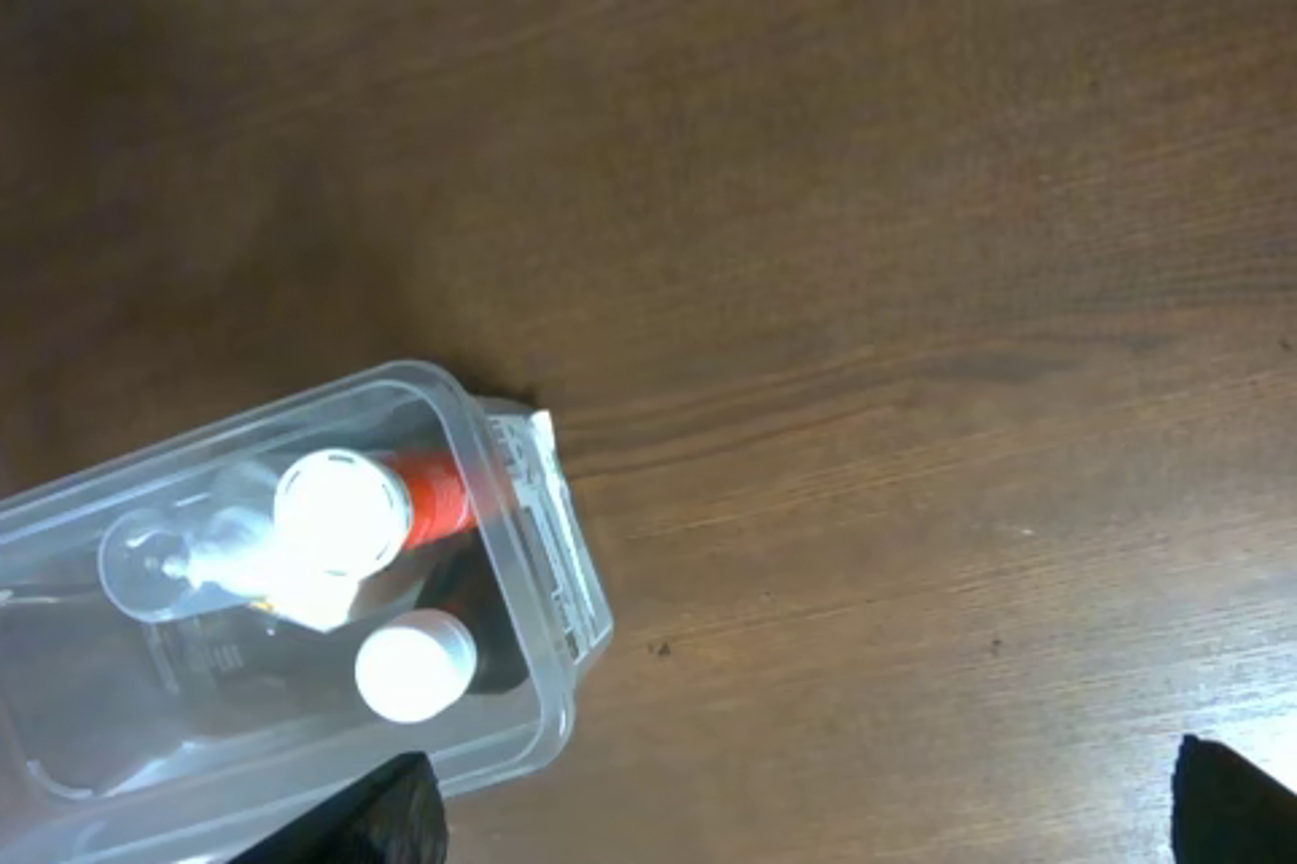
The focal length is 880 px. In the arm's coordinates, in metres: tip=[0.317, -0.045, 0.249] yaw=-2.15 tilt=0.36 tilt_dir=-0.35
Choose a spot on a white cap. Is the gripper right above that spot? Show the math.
White cap: pixel (418, 650)
Going straight down, the gripper lands at: (832, 519)
Error right in the picture ≈ -0.117 m
Error up in the picture ≈ -0.026 m
Picture right, in the arm's axes = (cos(yaw), sin(yaw)) = (cos(-2.15), sin(-2.15)) = (-0.547, -0.837)
Picture up, in the arm's axes = (-sin(yaw), cos(yaw)) = (0.837, -0.547)
Move = error right × picture right + error up × picture up = -0.117 × (-0.547, -0.837) + (-0.026) × (0.837, -0.547) = (0.042, 0.112) m
New position = tip + move = (0.317, -0.045) + (0.042, 0.112) = (0.359, 0.067) m
Distance to move = √(0.042² + 0.112²) = 0.120 m
Lined up (within 0.02 m)? 0.120 ≥ 0.02, so no
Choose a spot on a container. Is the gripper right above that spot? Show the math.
Container: pixel (130, 738)
Going straight down, the gripper lands at: (832, 519)
Error right in the picture ≈ -0.318 m
Error up in the picture ≈ -0.106 m
Picture right, in the arm's axes = (cos(yaw), sin(yaw)) = (cos(-2.15), sin(-2.15)) = (-0.547, -0.837)
Picture up, in the arm's axes = (-sin(yaw), cos(yaw)) = (0.837, -0.547)
Move = error right × picture right + error up × picture up = -0.318 × (-0.547, -0.837) + (-0.106) × (0.837, -0.547) = (0.085, 0.324) m
New position = tip + move = (0.317, -0.045) + (0.085, 0.324) = (0.402, 0.279) m
Distance to move = √(0.085² + 0.324²) = 0.335 m
Lined up (within 0.02 m)? 0.335 ≥ 0.02, so no
